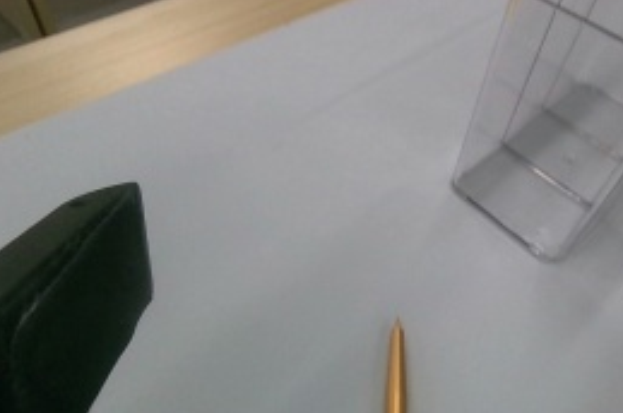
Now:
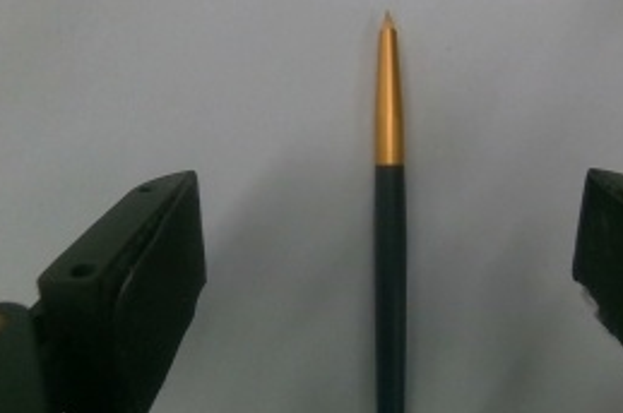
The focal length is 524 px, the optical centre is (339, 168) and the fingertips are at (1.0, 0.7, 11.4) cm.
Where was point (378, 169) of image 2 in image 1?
out of view
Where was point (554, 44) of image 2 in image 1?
[522, 353]
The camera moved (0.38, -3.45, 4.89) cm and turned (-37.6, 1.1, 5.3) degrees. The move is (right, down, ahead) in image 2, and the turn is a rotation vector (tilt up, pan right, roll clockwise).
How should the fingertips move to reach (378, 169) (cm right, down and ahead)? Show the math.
Match in image 1: out of view, so can't triangulate
Depth by eye: about 13.1 cm
Right of the camera = (x - centre x) * depth / focal length = (378 - 339) * 13.1 / 524 = 1.0 cm
Down from the camera = (y - centre y) * depth / focal length = (169 - 168) * 13.1 / 524 = 0.0 cm
From the fingertips = (right, down, depth) - fingertips = (1.0, 0.0, 13.1) - (1.0, 0.7, 11.4) = (0.0, -0.7, 1.7) cm
Would closing now pinch that exact spot? no
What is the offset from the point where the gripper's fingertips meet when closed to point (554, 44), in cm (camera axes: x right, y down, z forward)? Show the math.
Match in image 1: (522, 353)
Lens distortion: small
With the camera's turn undone = (522, 353) rotated by (37.6, -1.1, -5.3) degrees = (511, -21)
Parallax in y = -21 - 44 = -65 px
Pixels from centre = -21 - 168 = -189 px
Depth = (focal length * move down - pixels from centre * move ahead) / parallax = (524 * (-3.45) - (-189) * 4.89) / (-65) = (-1807.8 - (-924.21)) / (-65) = -883.59 / (-65) = 13.6 cm
Right of the camera = (x - centre x) * depth / focal length = (554 - 339) * 13.6 / 524 = 5.6 cm
Down from the camera = (y - centre y) * depth / focal length = (44 - 168) * 13.6 / 524 = -3.2 cm
From the fingertips = (right, down, depth) - fingertips = (5.6, -3.2, 13.6) - (1.0, 0.7, 11.4) = (4.6, -3.9, 2.2) cm
Would closing now pinch that exact spot? no
